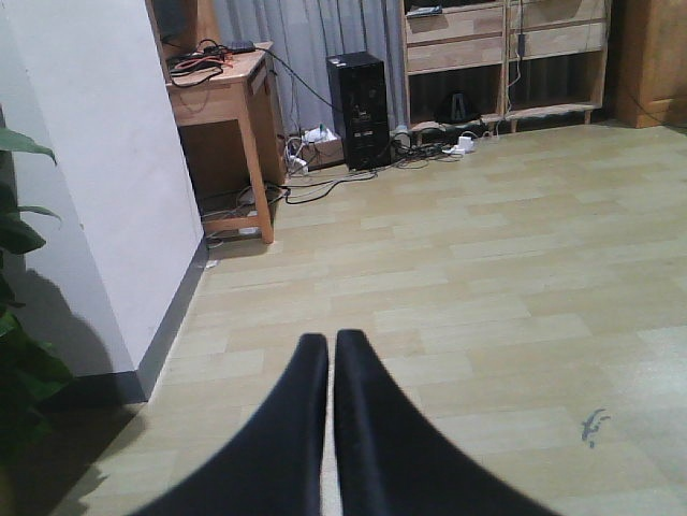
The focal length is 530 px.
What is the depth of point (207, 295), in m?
2.026
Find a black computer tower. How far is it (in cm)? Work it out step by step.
Location: (360, 108)
Edges: (354, 53), (365, 168)
Size in pixels = √((365 − 354)² + (168 − 53)²) = 116 px
Actual size ≈ 67.7 cm
Depth = focal length × actual size / size in pixels = 530 × 67.7 / 116 = 309.3 cm
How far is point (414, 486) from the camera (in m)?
0.063
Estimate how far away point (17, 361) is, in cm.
100.3
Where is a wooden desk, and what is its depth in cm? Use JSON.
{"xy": [227, 97], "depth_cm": 209.8}
